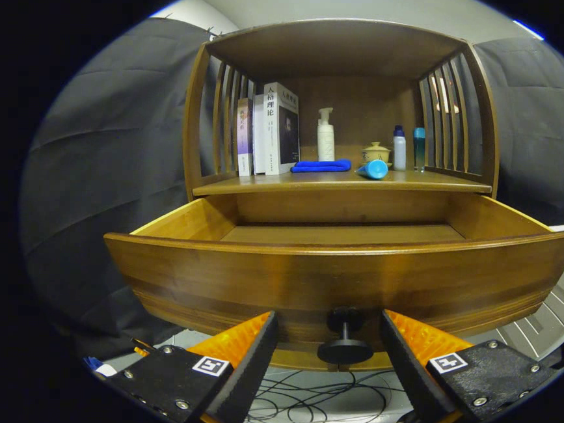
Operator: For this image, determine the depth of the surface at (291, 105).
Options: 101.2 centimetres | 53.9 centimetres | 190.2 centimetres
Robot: 53.9 centimetres
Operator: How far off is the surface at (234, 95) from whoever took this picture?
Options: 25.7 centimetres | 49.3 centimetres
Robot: 49.3 centimetres
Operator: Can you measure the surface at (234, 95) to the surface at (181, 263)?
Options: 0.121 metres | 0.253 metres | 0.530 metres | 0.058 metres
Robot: 0.530 metres
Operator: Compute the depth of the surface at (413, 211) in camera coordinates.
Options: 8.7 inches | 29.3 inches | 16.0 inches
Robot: 16.0 inches
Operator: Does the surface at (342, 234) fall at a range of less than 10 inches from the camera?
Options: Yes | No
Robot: No
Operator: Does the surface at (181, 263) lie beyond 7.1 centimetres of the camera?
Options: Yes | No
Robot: Yes
